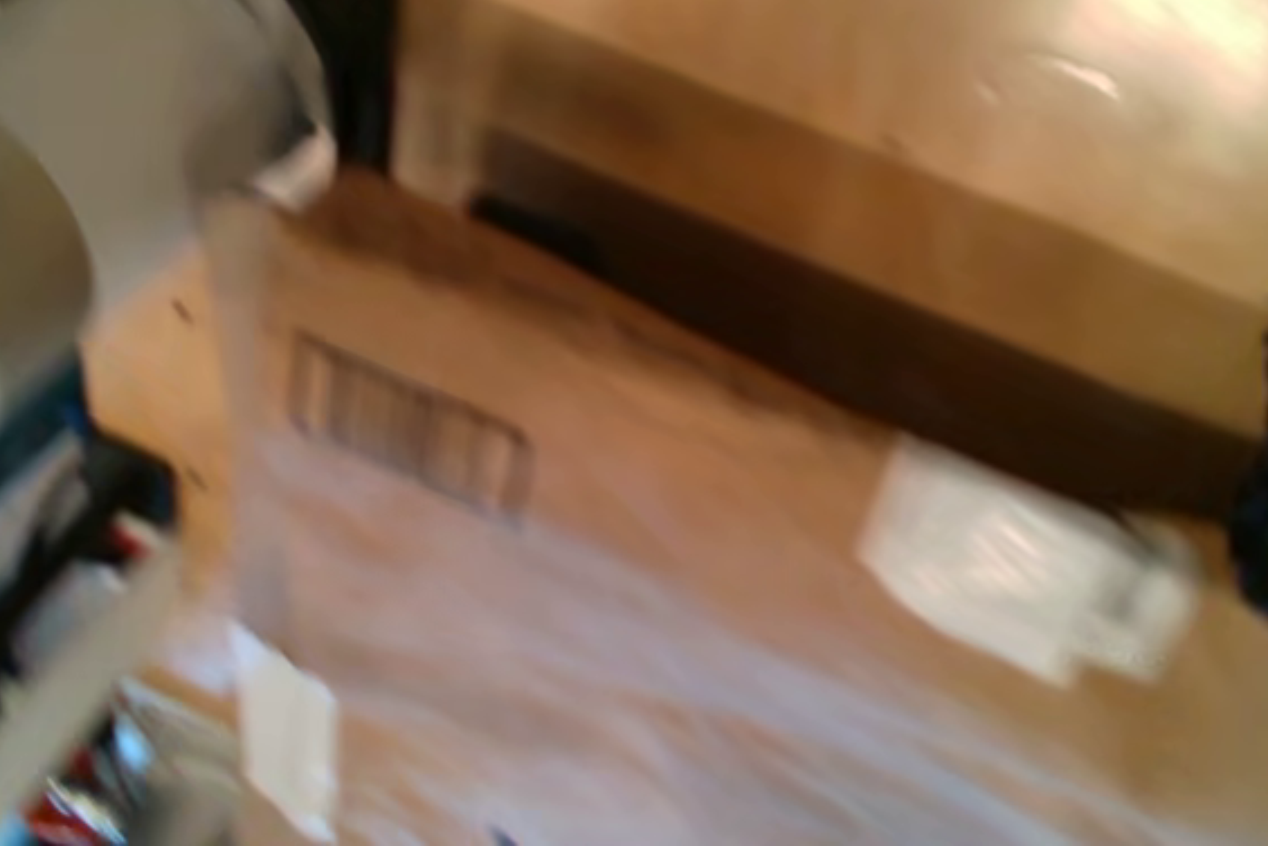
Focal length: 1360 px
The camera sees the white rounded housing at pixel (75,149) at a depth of 38.5 centimeters.
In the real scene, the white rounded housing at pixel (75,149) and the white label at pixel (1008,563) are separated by 28.0 centimeters, point to point.
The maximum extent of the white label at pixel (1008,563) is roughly 8.5 centimeters.
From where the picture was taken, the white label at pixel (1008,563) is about 36.8 centimeters away.
